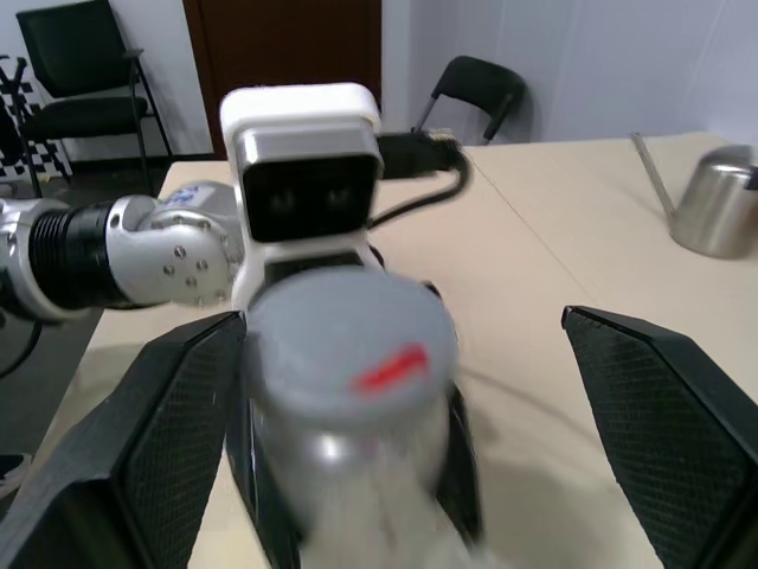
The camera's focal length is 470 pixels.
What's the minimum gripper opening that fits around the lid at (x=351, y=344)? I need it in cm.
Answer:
4.5 centimeters
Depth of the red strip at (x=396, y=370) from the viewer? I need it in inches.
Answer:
3.5 inches
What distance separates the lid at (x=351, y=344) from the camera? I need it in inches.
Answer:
3.7 inches
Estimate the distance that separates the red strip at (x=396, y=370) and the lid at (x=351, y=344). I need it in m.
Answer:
0.012 meters
